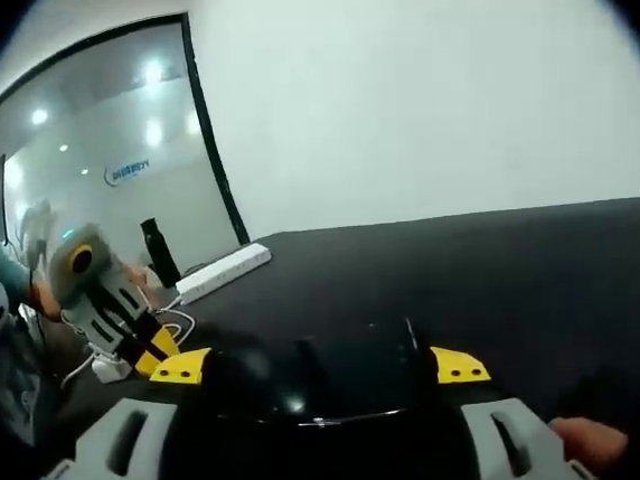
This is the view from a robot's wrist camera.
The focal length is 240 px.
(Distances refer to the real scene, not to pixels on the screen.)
(1) Compute the norm of the vector from the spot at pixel [459, 347] to the spot at pixel [162, 72]. A rough figure will do. Don't use digits.
Solution: One hundred fifty-four centimetres
(2) Distance of the spot at pixel [355, 376] from the lens? A rough figure will do. Don't use digits.
Solution: Nine centimetres
(3) Distance, the spot at pixel [184, 62] to the spot at pixel [270, 341]? A rough figure will do. Don't use digits.
Solution: One hundred fifty-two centimetres
(4) What's the depth to the spot at pixel [327, 231]? A rough figure will do. Don't use digits.
Solution: Fifty-seven centimetres
